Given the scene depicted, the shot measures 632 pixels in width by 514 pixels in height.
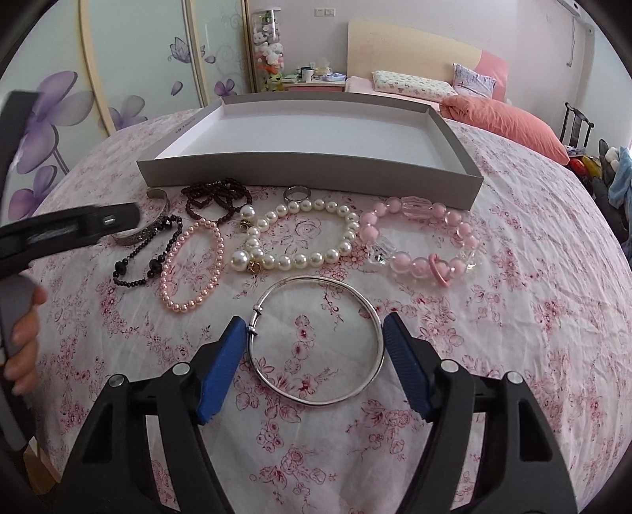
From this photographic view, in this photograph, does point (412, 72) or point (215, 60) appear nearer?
point (215, 60)

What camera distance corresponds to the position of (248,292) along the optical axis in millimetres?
138

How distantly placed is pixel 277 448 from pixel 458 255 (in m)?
0.161

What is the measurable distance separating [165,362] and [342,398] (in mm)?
98

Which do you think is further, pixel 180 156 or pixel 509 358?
pixel 180 156

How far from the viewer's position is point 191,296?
13.7 centimetres

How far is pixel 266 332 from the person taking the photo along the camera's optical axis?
12.3 cm

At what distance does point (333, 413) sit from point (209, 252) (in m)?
0.127

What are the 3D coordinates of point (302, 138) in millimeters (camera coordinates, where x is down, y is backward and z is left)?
(-136, -257, 15)

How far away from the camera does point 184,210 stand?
188 mm

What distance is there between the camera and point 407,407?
0.313 feet

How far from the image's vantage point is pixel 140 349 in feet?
0.369

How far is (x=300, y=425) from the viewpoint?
9.3cm

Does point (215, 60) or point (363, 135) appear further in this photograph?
point (215, 60)

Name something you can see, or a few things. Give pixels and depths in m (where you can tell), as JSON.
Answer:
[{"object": "silver bangle", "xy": [316, 340]}, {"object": "tray", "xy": [308, 174], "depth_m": 0.182}]

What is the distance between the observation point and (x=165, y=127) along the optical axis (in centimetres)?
35.4

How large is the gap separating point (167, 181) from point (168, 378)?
0.704ft

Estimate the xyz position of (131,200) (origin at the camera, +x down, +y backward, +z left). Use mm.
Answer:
(-61, -207, 202)
